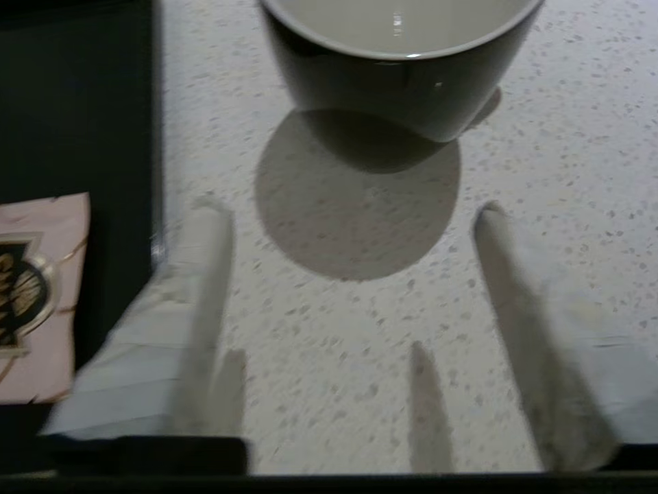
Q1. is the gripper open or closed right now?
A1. it's open

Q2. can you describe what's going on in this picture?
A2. a gripper with two pale, wrapped-looking fingers is reaching over a white speckled surface towards a dark cup with a light inside. there's a shadow on the surface in front of the cup. on the left, a pink packet with a dark label sits on something black.

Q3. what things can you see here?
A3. a dark cup with a light inside, a pink packet with a dark label, a black tray-like surface, a speckled white counter and two gripper fingers.

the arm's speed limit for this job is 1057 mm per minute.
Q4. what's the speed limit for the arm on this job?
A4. 1057 mm per minute

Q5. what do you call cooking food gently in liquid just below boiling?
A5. simmering

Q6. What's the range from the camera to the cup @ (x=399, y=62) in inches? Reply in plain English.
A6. It's roughly 4 in from the lens.

